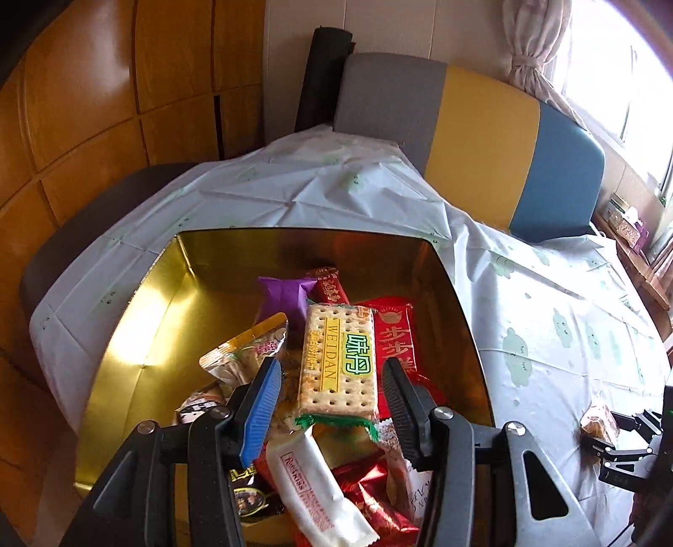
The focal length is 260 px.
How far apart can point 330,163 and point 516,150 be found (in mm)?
703

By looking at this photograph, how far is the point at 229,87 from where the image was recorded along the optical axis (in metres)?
0.81

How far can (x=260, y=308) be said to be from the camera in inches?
8.78

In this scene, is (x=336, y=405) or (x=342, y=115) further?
(x=342, y=115)

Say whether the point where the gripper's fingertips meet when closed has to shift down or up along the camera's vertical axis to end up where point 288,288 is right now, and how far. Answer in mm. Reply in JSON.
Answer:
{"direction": "up", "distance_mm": 40}

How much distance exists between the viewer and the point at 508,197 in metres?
0.73

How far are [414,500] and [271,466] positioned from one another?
92 millimetres

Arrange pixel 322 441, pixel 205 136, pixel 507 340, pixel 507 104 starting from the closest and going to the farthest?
pixel 322 441, pixel 507 340, pixel 507 104, pixel 205 136

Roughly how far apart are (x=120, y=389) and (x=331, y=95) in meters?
1.13

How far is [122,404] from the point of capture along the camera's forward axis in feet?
0.49

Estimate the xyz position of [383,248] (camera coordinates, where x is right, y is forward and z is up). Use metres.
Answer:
(0.055, 0.261, 0.046)

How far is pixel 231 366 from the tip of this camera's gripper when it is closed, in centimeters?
8.2

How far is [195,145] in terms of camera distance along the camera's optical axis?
0.81m

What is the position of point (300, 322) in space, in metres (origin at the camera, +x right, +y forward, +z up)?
(-0.024, 0.209, -0.023)

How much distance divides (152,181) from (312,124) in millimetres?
711

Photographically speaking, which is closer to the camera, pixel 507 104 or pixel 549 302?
pixel 549 302

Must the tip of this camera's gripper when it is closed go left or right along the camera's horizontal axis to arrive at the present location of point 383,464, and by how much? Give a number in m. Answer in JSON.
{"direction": "right", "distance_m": 0.033}

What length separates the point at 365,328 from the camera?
18.5 cm

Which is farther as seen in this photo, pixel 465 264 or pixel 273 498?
pixel 465 264

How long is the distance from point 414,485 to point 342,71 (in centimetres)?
118.6

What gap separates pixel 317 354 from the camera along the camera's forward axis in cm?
16.5

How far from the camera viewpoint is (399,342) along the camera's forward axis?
197 millimetres

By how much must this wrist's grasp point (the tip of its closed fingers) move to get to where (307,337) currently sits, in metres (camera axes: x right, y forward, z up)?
(-0.015, 0.043, 0.005)

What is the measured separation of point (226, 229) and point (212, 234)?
0.02 meters

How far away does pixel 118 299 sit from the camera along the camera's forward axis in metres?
0.24

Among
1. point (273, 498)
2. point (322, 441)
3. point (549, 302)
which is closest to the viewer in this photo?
point (273, 498)

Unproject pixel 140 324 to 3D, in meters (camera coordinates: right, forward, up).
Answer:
(-0.173, 0.188, -0.028)
